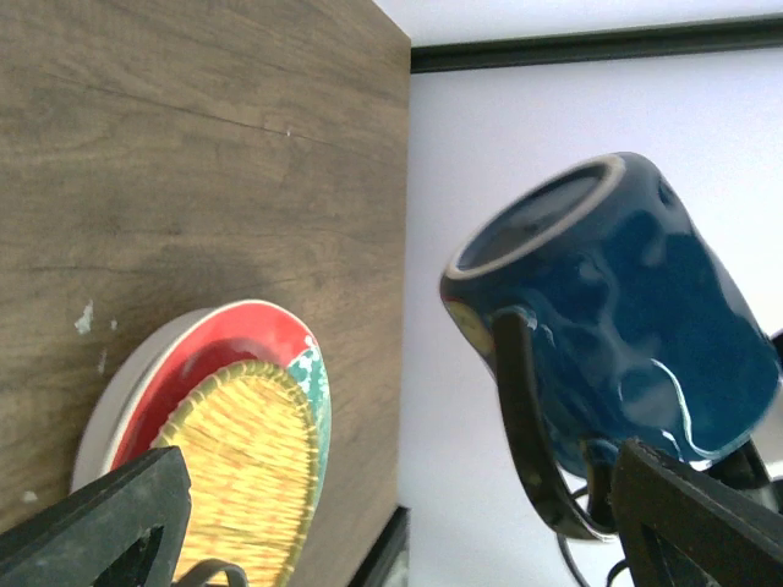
(1) Should a person facing the camera turn left to look at the yellow-orange grid-patterned plate at (242, 428)?
Solution: No
(2) Which side of the image, right or left, is nearer to the dark blue mug?
Solution: Right
